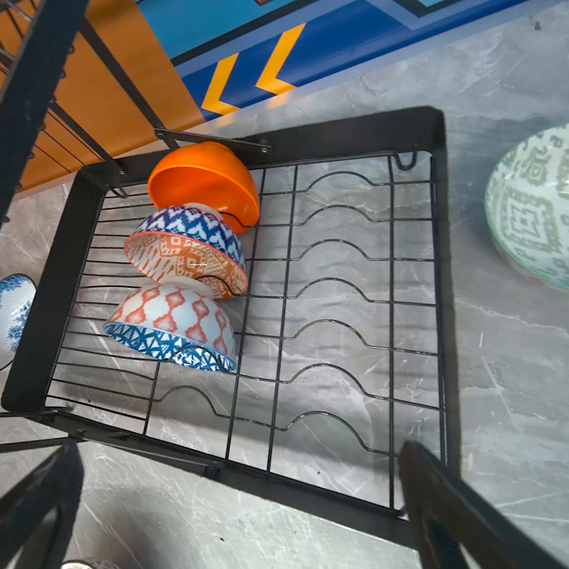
> relative to the orange-white bowl at (184, 258), is the black dish rack at (336, 130) left or right in the picture?
right
> Should the orange-white bowl at (184, 258) go down or up in the frame in order to reach the black dish rack at (336, 130)?
up
